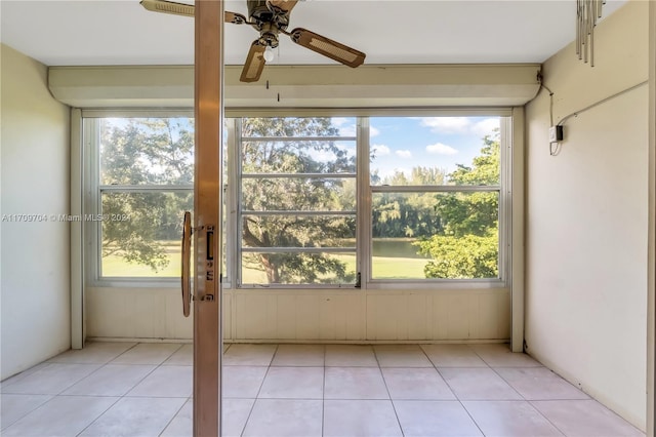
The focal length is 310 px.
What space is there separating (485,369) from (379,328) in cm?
93

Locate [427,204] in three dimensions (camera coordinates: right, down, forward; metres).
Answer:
(1.00, -0.14, 3.07)

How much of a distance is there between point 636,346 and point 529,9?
7.05ft

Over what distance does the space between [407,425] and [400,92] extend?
8.17ft

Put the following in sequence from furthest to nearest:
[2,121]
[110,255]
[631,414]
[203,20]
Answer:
[110,255], [2,121], [631,414], [203,20]

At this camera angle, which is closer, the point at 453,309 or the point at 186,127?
the point at 186,127

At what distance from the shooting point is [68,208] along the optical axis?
2.78 meters

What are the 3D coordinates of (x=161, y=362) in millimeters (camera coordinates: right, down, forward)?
(-1390, 1202, 2574)

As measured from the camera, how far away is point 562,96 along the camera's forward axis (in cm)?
240

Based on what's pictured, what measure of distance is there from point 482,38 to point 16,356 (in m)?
4.27

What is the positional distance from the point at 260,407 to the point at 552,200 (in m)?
2.70

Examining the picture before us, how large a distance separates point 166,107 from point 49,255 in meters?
1.63

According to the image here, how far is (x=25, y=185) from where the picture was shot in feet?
7.91

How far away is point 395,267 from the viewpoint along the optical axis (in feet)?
10.1

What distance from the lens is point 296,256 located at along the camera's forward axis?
3.06m

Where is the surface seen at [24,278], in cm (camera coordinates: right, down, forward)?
(-238, 47, 241)

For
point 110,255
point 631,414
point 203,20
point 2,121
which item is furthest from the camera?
point 110,255

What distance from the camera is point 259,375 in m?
2.39

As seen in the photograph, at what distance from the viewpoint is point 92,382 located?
7.52 ft

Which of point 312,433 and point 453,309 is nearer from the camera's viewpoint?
point 312,433

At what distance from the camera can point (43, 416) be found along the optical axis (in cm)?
190

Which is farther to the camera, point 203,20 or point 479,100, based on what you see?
point 479,100

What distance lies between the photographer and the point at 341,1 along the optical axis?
189 cm
